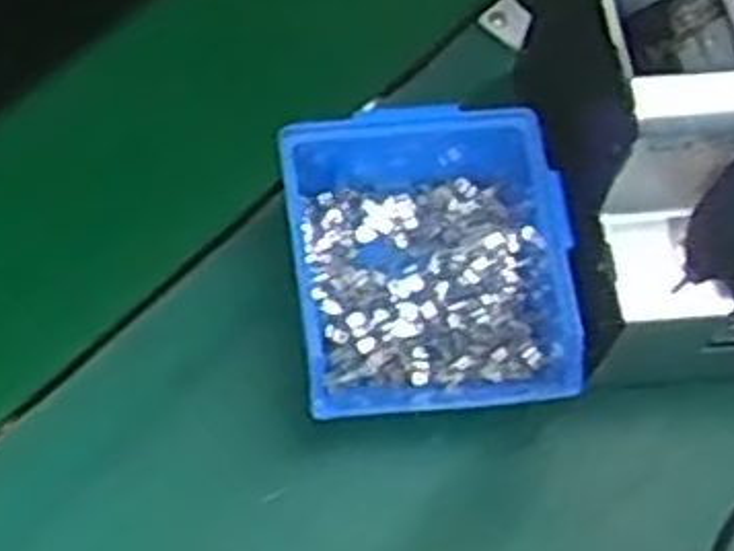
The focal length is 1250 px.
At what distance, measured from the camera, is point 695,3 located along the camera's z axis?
60.0 centimetres

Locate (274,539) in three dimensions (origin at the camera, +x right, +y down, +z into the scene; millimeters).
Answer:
(-41, 118, 557)

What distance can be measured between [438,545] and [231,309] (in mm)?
143

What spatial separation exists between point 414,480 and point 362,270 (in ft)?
0.366

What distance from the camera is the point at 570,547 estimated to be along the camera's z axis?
58.4cm

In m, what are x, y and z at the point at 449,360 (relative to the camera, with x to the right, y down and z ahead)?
(0.039, 0.040, 0.596)

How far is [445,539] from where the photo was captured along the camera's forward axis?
0.574 meters

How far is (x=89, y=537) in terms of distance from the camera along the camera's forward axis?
54.0 cm

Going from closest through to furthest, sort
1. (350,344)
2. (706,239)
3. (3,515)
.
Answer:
(706,239) < (3,515) < (350,344)

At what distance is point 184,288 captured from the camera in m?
0.573

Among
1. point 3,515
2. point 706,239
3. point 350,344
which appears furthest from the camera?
point 350,344

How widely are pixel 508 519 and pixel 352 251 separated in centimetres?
15.2

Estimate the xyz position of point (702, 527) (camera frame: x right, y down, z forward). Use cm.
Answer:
(16.2, 12.2, 61.8)

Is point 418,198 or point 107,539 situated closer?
point 107,539

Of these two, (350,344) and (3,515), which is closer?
(3,515)

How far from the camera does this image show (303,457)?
563mm

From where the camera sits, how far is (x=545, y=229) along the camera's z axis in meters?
0.601

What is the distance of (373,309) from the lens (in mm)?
618

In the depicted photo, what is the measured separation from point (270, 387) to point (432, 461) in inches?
3.23

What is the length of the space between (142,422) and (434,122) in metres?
0.200

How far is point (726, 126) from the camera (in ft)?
1.712

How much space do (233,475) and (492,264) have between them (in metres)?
0.171
